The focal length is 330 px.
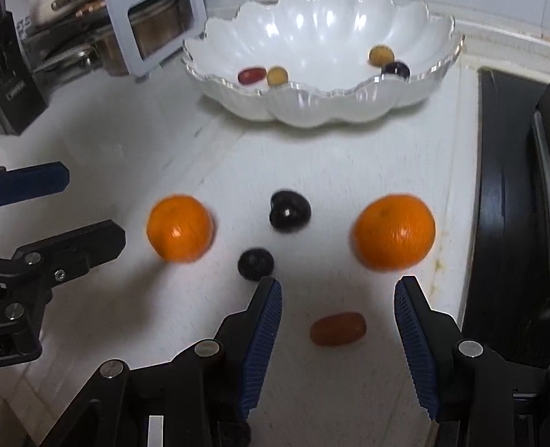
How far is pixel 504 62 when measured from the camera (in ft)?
1.055

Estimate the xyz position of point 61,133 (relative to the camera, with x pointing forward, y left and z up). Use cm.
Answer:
(39.5, 31.1, 11.6)

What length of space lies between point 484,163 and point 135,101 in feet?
1.345

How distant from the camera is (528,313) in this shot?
14.6 centimetres

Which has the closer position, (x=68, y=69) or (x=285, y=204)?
(x=285, y=204)

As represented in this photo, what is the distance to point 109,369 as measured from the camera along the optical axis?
0.074 m

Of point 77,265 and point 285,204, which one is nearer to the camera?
point 77,265

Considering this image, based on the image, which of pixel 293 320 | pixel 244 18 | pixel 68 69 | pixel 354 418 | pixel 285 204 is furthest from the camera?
pixel 68 69

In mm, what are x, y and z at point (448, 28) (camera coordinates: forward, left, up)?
(265, -171, 200)

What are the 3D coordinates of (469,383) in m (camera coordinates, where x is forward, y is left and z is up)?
(0.062, -0.043, -0.039)

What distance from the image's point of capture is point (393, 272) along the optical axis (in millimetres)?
189

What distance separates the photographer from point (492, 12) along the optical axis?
29.6cm

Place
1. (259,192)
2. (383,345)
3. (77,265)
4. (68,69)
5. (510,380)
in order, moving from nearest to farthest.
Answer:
(510,380)
(77,265)
(383,345)
(259,192)
(68,69)

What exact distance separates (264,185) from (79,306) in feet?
0.568

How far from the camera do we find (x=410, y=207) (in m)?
0.169

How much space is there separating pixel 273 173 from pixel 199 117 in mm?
129

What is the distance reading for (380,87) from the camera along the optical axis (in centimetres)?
20.4

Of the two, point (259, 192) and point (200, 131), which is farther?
point (200, 131)

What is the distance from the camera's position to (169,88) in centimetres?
39.8

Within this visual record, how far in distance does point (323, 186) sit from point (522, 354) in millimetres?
175

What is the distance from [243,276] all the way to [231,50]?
10.86 inches

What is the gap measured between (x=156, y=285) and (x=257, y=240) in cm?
7.7

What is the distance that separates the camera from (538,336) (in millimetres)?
135
